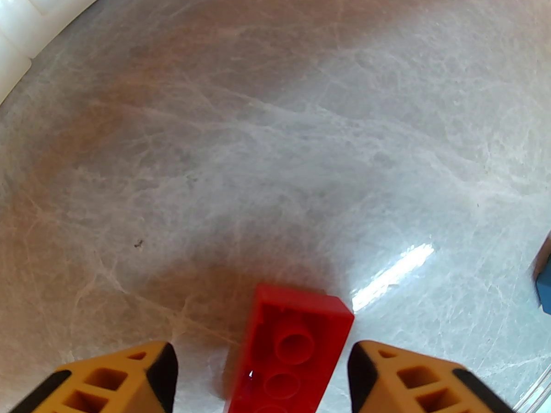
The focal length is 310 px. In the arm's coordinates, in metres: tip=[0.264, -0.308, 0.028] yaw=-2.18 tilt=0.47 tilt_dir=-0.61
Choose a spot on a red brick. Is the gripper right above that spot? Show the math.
Red brick: pixel (290, 357)
Spot straight below the gripper: (238, 332)
Offset right in the picture ≈ 0.016 m
Offset up in the picture ≈ -0.004 m
Picture right, in the arm's axes = (cos(yaw), sin(yaw)) = (cos(-2.18), sin(-2.18)) = (-0.572, -0.820)
Picture up, in the arm's axes = (-sin(yaw), cos(yaw)) = (0.820, -0.572)
Move = offset right · picture right + offset up · picture up = 0.016 · (-0.572, -0.820) + (-0.004) · (0.820, -0.572) = (-0.012, -0.011) m
New position = tip + move = (0.264, -0.308) + (-0.012, -0.011) = (0.252, -0.319) m
Length of the move = √((-0.012)² + (-0.011)²) = 0.016 m
Lined up (within 0.02 m)? 0.016 < 0.02, so yes
